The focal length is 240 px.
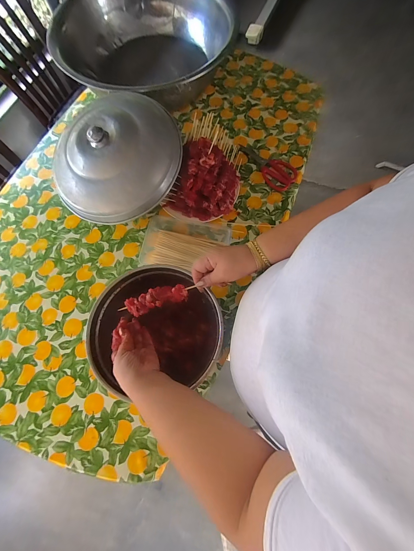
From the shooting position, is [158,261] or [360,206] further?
[158,261]

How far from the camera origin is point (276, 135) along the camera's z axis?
83.4cm

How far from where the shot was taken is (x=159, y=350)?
56.3 cm

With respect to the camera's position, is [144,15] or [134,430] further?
[144,15]

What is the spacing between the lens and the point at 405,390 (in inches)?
5.71

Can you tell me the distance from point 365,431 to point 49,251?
2.662 ft

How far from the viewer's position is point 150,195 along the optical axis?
1.996ft

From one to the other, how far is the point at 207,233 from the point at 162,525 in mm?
1350

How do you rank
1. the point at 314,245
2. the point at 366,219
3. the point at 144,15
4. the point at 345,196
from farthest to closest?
the point at 144,15 > the point at 345,196 > the point at 314,245 > the point at 366,219

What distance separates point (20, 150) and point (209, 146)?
4.160 feet

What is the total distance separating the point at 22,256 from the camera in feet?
2.304

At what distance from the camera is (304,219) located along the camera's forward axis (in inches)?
15.50

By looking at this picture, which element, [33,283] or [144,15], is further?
[144,15]

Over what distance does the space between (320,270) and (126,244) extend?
1.942 ft

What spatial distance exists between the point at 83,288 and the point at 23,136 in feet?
3.807

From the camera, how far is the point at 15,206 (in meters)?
0.761

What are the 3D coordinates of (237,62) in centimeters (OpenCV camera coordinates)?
(12.1, -85.5, 95.7)

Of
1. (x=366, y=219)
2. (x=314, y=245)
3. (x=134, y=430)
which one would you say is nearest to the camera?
(x=366, y=219)

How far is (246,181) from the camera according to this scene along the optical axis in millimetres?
774

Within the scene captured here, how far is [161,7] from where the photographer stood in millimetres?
872

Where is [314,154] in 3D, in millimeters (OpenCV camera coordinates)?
(769, -865, 1710)

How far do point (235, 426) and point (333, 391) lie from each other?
21.6 cm

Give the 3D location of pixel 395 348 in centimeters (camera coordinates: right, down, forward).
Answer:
(12.4, 4.8, 15.7)
